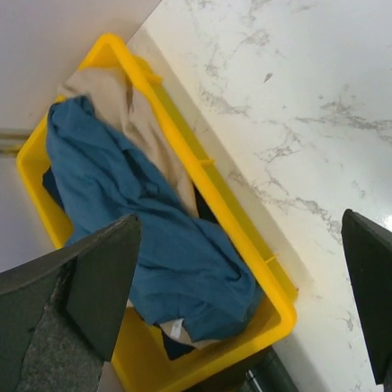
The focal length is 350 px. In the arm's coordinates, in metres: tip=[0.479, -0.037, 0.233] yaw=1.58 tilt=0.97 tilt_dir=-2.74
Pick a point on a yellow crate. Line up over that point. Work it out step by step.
Yellow crate: pixel (282, 314)
Where the gripper would land: (353, 194)
Gap right in the picture ≈ -0.049 m
Gap up in the picture ≈ -0.106 m
Picture right, in the arm's axes = (cos(yaw), sin(yaw)) = (cos(1.58), sin(1.58)) = (-0.009, 1.000)
Picture up, in the arm's axes = (-sin(yaw), cos(yaw)) = (-1.000, -0.009)
Move = gap right × picture right + gap up × picture up = -0.049 × (-0.009, 1.000) + (-0.106) × (-1.000, -0.009) = (0.106, -0.048) m
Target = tip + move = (0.479, -0.037) + (0.106, -0.048) = (0.585, -0.085) m
Distance to move = √(0.106² + (-0.048)²) = 0.116 m
Lined up before moving (within 0.02 m)? 0.116 ≥ 0.02, so no
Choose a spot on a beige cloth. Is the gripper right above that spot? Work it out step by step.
Beige cloth: pixel (123, 105)
Where the gripper would land: (353, 194)
Gap right in the picture ≈ -0.220 m
Gap up in the picture ≈ 0.093 m
Picture right, in the arm's axes = (cos(yaw), sin(yaw)) = (cos(1.58), sin(1.58)) = (-0.009, 1.000)
Picture up, in the arm's axes = (-sin(yaw), cos(yaw)) = (-1.000, -0.009)
Move = gap right × picture right + gap up × picture up = -0.220 × (-0.009, 1.000) + 0.093 × (-1.000, -0.009) = (-0.091, -0.221) m
Target = tip + move = (0.479, -0.037) + (-0.091, -0.221) = (0.388, -0.258) m
Distance to move = √((-0.091)² + (-0.221)²) = 0.239 m
Lined up (within 0.02 m)? 0.239 ≥ 0.02, so no
